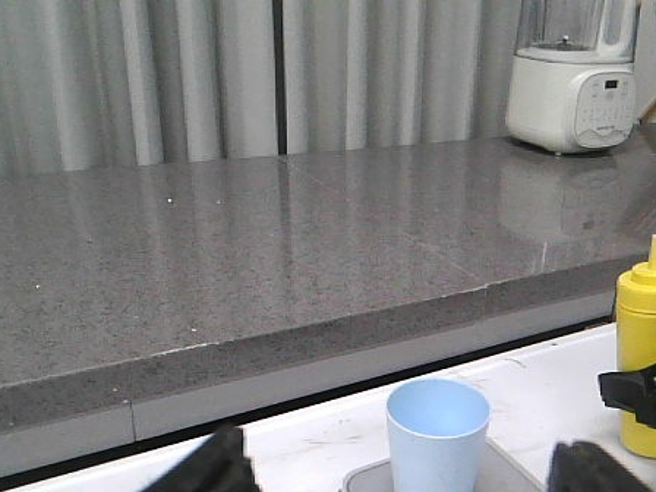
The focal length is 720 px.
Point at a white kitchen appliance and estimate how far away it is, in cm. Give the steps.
Location: (571, 91)
Opposite edges: (512, 74), (632, 77)
Apparent span = √((632 - 512)² + (77 - 74)²) = 120 px
Real span ≈ 21.8 cm
Distance from the camera = focal length × real span / apparent span = 720 × 21.8 / 120 = 130.8 cm
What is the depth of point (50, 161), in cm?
110.7
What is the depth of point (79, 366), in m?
0.590
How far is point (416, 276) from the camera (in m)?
0.796
